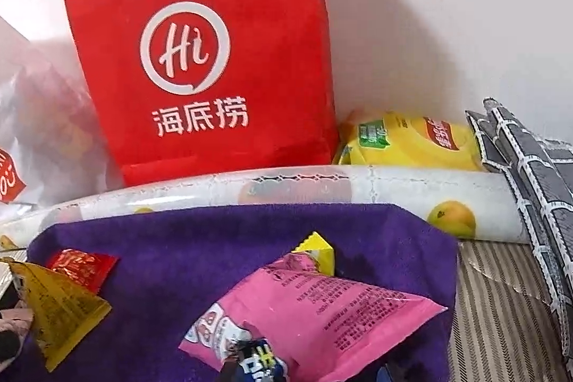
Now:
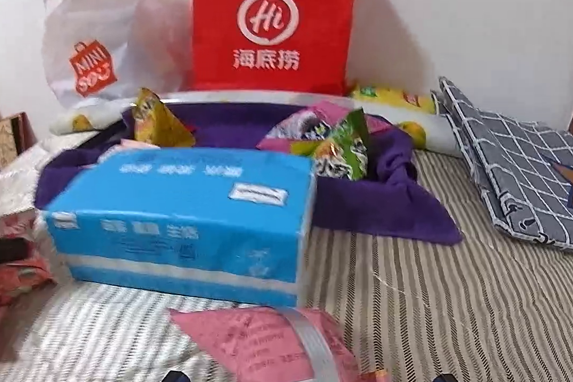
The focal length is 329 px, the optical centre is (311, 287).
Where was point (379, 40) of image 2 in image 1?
[378, 42]
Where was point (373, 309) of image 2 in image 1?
out of view
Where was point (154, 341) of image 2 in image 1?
out of view
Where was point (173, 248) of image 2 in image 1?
out of view
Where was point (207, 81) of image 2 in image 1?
[131, 162]
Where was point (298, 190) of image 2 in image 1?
out of view
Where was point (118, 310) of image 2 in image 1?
out of view
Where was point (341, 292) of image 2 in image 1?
out of view
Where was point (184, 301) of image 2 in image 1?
out of view
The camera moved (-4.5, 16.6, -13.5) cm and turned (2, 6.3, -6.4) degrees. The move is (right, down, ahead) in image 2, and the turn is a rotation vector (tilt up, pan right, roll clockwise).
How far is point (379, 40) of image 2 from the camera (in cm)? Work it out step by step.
Match in image 1: (378, 42)
Lens distortion: too large to triangulate
Depth ≈ 41.3 cm
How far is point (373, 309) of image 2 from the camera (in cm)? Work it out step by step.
Match in image 1: out of view, so can't triangulate
Depth ≈ 18.6 cm
